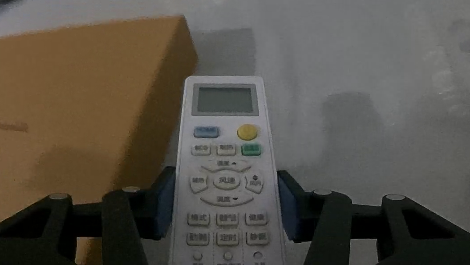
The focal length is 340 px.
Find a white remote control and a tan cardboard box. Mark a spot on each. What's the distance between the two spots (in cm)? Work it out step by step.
White remote control: at (225, 209), depth ~ 11.8 cm
Tan cardboard box: at (74, 110), depth ~ 21.2 cm
Gap across the image ~ 10.7 cm
Depth gap = 21.2 - 11.8 = 9.4 cm
Total distance = sqrt(gap across the image**2 + depth gap**2) = sqrt(10.7**2 + 9.4**2) = 14.2 cm
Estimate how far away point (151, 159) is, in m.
0.214
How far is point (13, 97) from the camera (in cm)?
23.9
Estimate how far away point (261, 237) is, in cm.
11.0
